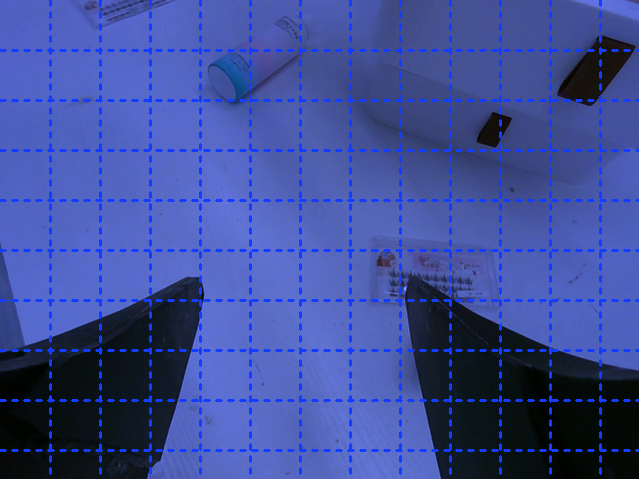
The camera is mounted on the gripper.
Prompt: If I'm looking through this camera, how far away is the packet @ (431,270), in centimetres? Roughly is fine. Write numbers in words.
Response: Thirty-seven centimetres

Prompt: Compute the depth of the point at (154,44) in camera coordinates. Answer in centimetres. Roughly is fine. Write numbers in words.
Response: Forty-seven centimetres

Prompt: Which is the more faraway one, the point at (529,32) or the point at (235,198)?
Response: The point at (235,198)

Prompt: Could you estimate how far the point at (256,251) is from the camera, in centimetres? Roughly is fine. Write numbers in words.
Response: Thirty-six centimetres

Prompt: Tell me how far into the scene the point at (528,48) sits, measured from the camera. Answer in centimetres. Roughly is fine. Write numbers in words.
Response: Twenty-three centimetres

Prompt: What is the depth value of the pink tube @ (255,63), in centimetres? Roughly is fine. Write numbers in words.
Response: Forty-two centimetres

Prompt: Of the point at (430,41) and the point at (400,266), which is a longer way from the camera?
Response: The point at (400,266)

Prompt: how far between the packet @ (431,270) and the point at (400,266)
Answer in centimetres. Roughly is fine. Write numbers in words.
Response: Three centimetres

